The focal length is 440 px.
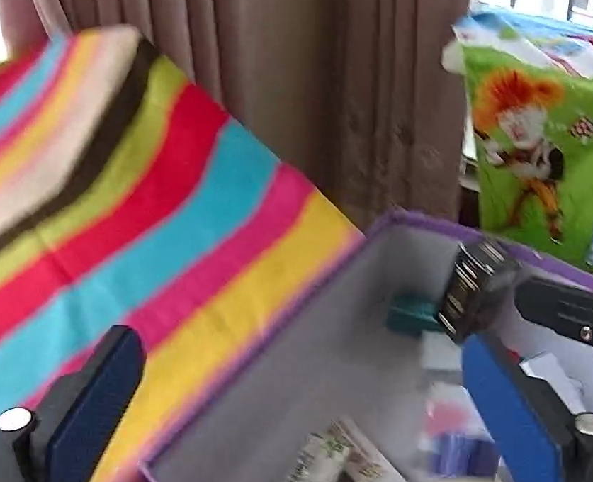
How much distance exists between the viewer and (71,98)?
1.530ft

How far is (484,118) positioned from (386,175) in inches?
20.39

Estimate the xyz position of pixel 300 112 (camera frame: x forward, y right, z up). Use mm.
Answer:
(1008, 10, 304)

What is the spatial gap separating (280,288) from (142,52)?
1.006 feet

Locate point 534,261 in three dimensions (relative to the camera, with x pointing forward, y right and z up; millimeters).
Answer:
(319, 193, -20)

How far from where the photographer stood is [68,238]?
0.372 m

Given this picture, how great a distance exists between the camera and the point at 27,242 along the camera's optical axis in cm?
36.7

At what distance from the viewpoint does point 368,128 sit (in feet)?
3.236

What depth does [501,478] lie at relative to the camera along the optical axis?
0.257 meters

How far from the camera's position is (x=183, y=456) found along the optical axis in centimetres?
22.5

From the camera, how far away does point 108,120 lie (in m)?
0.438

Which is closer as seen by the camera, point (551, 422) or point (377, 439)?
point (551, 422)

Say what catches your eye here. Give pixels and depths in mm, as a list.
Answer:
- black carton (470, 291): 325 mm

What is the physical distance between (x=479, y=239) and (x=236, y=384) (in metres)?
0.218

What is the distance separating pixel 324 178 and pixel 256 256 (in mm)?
836

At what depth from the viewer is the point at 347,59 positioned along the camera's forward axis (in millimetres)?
901

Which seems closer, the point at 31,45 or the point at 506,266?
the point at 506,266

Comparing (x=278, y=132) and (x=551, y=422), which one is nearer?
(x=551, y=422)
